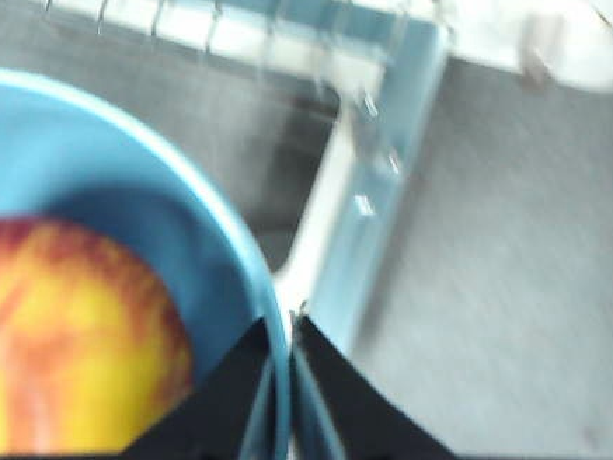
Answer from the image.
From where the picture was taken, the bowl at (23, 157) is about 14.4 centimeters away.
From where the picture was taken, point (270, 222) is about 30.0 centimeters away.
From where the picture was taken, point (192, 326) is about 15.0 centimeters away.
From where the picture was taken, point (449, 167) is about 28.8 centimeters away.
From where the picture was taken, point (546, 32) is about 21.9 centimeters away.
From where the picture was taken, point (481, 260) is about 28.3 centimeters away.
